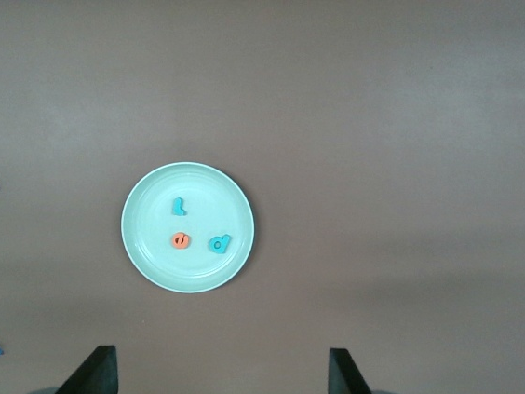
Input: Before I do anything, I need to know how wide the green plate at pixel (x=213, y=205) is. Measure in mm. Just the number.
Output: 199
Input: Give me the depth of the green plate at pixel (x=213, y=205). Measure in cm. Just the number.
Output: 55.2
